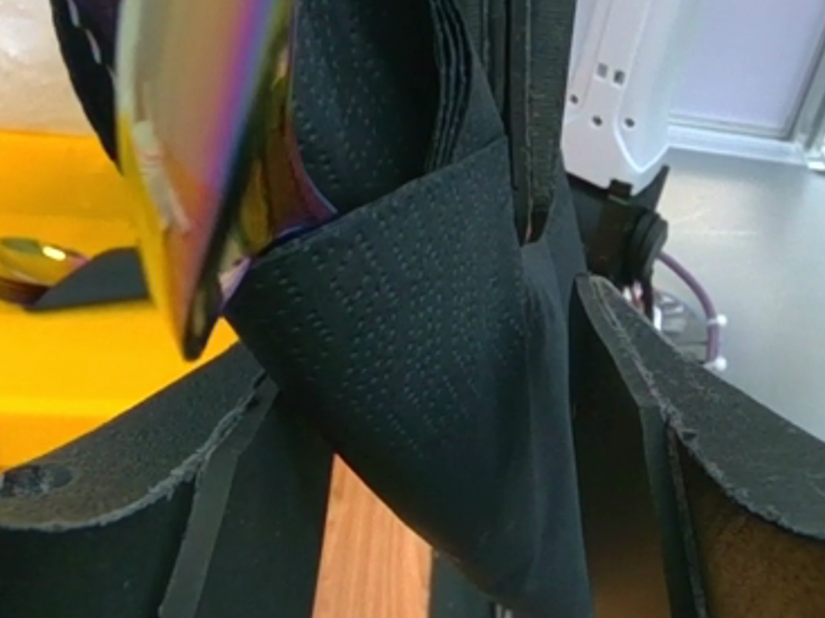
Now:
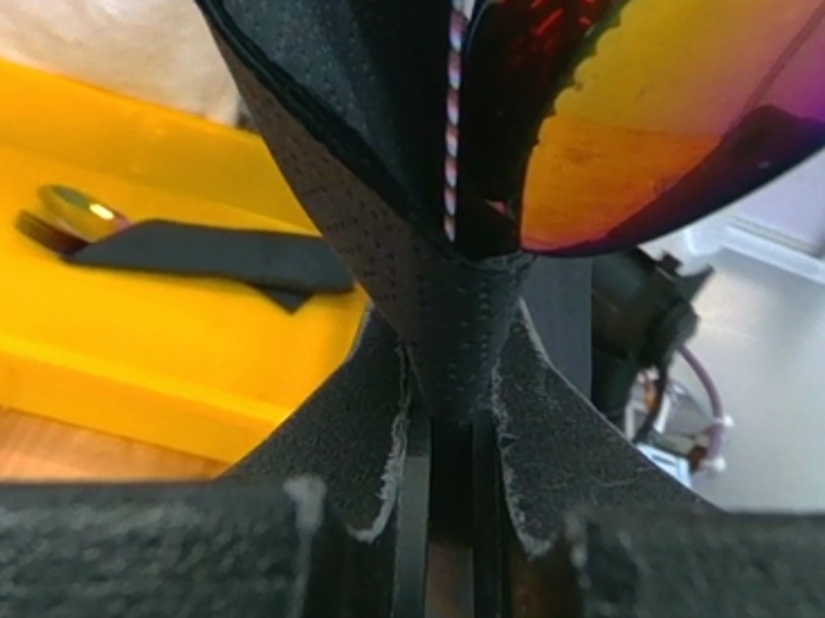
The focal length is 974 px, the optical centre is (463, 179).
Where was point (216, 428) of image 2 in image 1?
hidden
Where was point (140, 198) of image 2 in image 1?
[91, 232]
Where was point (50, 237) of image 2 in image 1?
[9, 290]
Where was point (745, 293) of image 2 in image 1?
[720, 190]
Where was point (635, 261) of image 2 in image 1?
[584, 191]
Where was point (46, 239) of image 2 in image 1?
[5, 293]
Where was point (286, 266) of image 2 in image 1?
hidden
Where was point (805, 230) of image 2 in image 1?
[768, 115]
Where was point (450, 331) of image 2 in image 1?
on the gripper
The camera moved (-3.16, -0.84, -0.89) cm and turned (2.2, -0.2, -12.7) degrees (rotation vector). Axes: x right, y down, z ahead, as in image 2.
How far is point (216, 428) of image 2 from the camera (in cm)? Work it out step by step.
Match in image 1: hidden, so can't triangulate
Estimated depth ≈ 51.6 cm
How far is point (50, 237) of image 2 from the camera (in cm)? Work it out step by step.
Match in image 1: (9, 290)
Lens distortion: small
With the camera's turn undone = (9, 290) rotated by (-2.2, 0.2, 12.7) degrees = (-6, 225)
Shift in x = -6 - 50 = -56 px
Pixels from centre = -6 - 463 = -469 px
Depth = (focal length * move right - pixels from centre * move ahead) / shift = (974 * (-3.16) - (-469) * (-0.89)) / (-56) = (-3077.84 - 417.41) / (-56) = -3495.25 / (-56) = 62.4 cm
